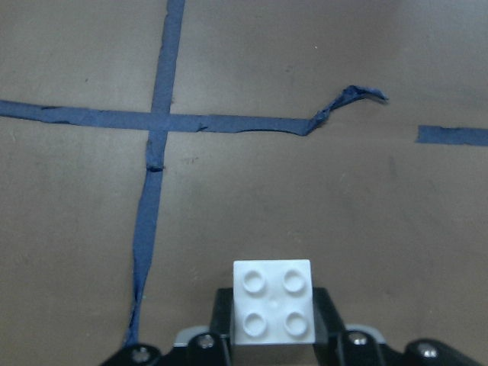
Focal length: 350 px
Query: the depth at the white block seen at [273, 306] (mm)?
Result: About 139 mm.
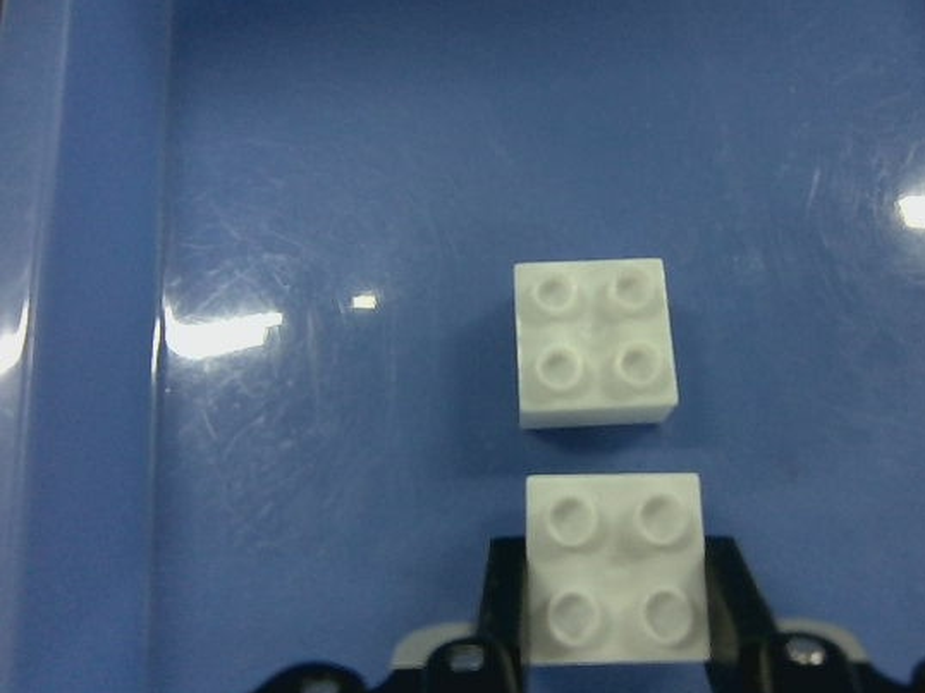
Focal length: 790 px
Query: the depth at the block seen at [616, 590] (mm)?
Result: About 137 mm.
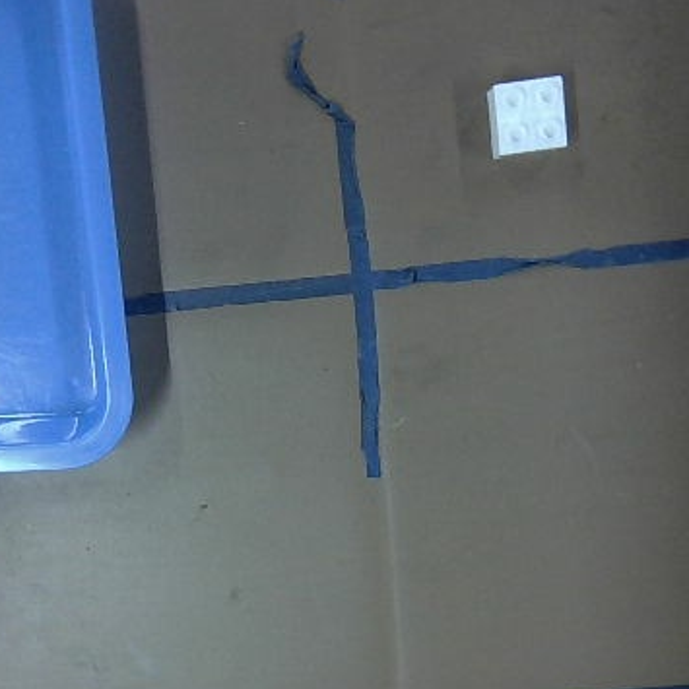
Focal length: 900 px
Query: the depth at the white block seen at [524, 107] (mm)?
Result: About 419 mm.
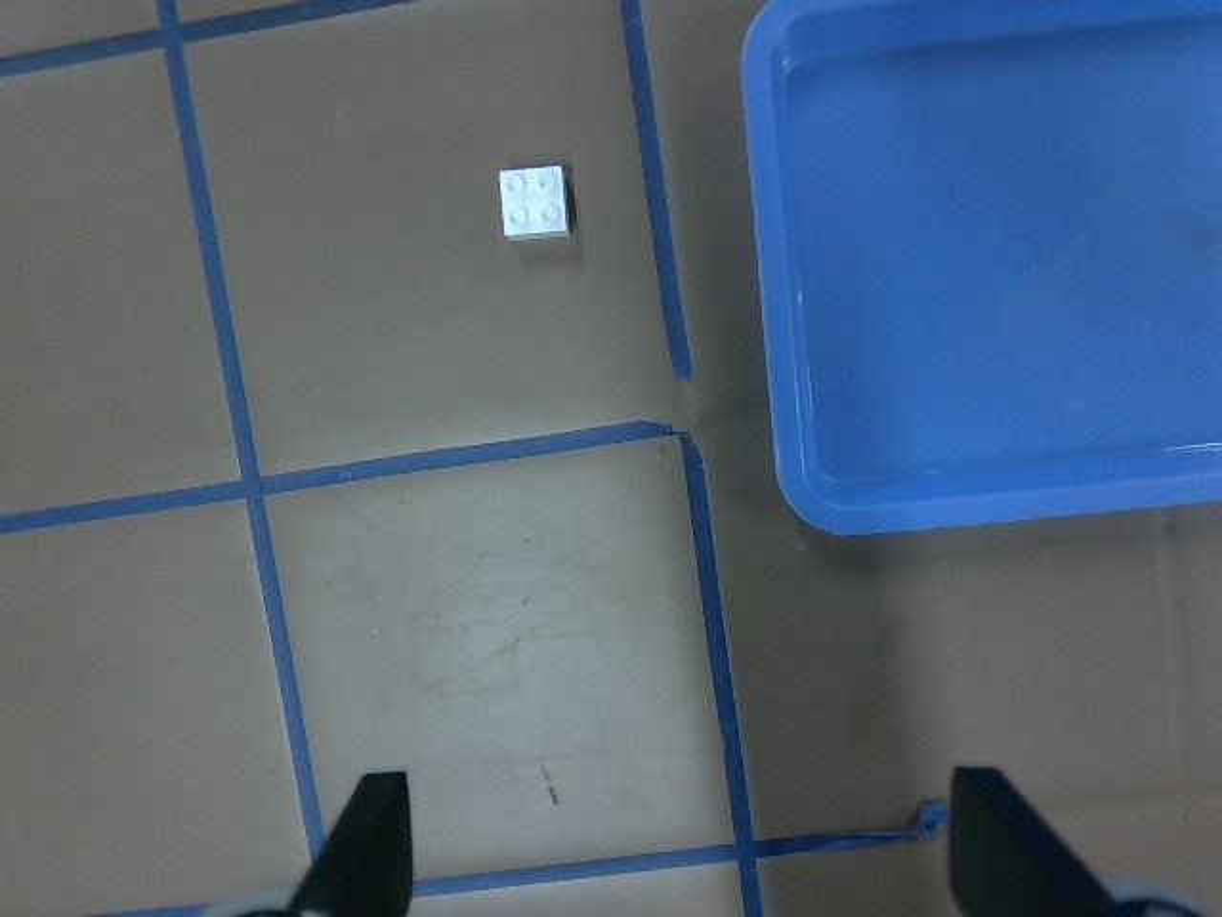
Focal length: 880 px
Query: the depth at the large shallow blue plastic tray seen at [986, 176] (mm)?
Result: About 451 mm.
